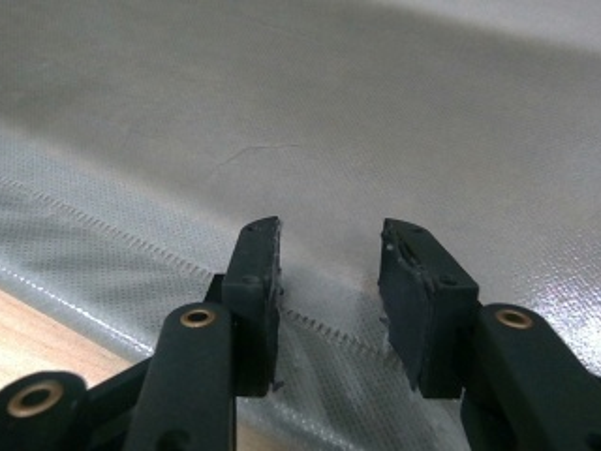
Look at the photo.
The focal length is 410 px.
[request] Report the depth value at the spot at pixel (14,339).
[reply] 10.7cm.
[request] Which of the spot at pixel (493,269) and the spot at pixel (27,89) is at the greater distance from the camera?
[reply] The spot at pixel (27,89).
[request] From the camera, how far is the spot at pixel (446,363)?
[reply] 7.1cm.
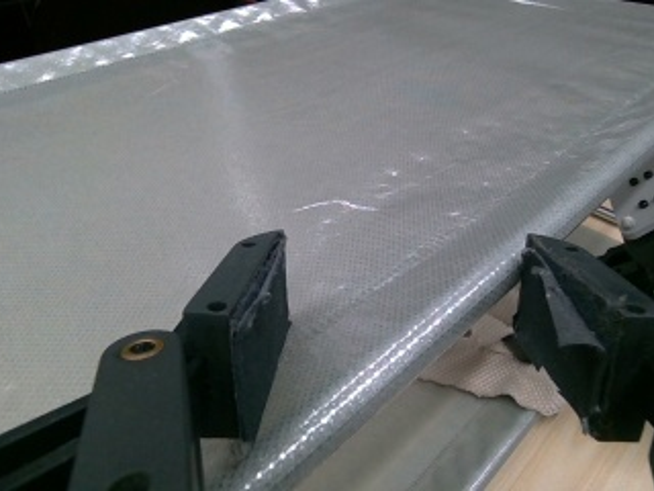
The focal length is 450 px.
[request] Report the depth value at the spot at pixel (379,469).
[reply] 25.1cm.
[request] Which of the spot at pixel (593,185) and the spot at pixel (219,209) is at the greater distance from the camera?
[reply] The spot at pixel (219,209).
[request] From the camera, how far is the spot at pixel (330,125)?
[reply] 21.7cm.
